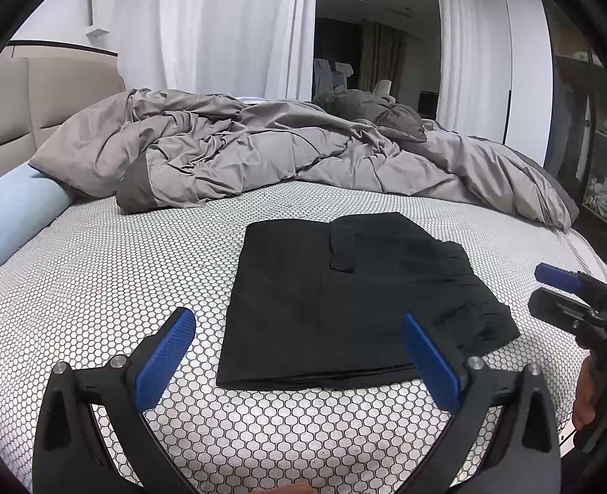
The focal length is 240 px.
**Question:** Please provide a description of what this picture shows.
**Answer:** A folded black garment lies on a bed with a white, honeycomb-patterned sheet, with a crumpled grey duvet behind it and black gripper jaws with blue pads in the foreground.

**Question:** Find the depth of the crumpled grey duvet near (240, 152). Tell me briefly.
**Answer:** Estimated at 64.5 cm.

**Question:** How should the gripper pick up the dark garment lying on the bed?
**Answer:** It should gently pinch a folded edge of the fabric and lift slowly so that the garment remains neatly folded.

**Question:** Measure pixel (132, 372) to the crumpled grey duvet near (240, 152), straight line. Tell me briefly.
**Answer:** About 67.2 cm, straight-line.

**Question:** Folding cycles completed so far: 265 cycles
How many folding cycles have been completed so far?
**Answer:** 265 cycles

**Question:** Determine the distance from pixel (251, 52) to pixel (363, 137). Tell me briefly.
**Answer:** Looks like 136.5 cm.

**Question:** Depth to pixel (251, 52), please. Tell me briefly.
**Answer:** About 136.9 cm.

